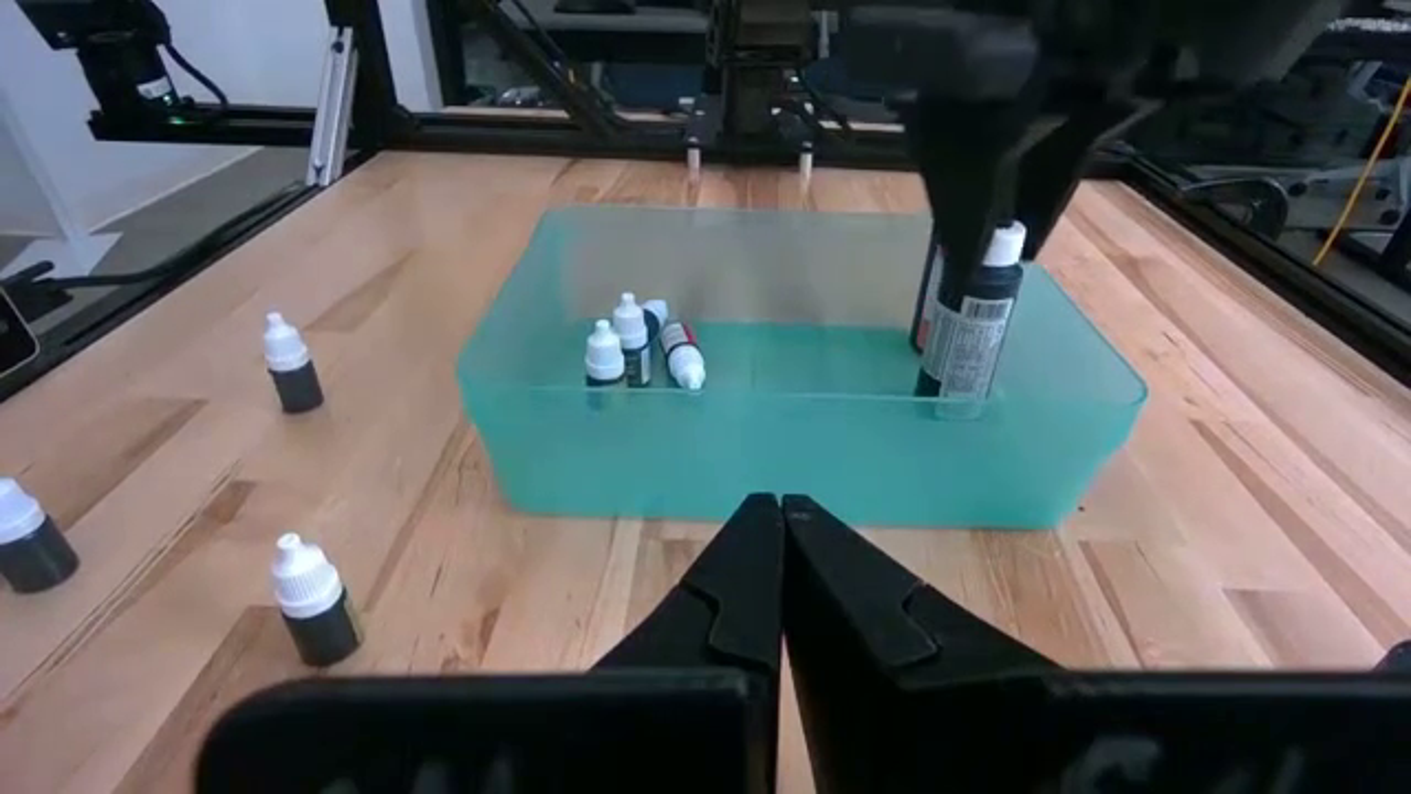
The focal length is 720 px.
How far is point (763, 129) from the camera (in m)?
0.69
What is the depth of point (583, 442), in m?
0.26
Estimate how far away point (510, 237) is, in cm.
53.2
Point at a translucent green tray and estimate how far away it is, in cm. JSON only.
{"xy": [790, 283], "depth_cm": 41.0}
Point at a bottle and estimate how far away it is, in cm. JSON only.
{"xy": [311, 594], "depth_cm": 21.8}
